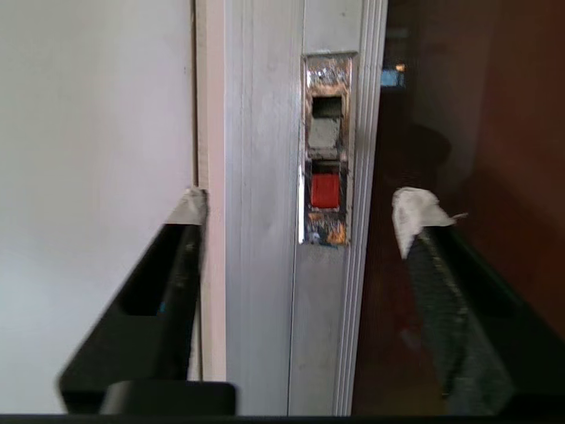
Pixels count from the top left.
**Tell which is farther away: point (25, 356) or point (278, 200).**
Point (25, 356), I'd say.

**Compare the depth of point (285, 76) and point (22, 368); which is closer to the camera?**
Pretty sure it's point (285, 76).

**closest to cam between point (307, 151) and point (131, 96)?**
The closer one is point (307, 151).

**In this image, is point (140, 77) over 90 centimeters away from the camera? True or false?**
False.

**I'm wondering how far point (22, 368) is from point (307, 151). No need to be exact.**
Around 61 centimeters.

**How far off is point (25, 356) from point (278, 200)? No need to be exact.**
Roughly 56 centimeters in a straight line.

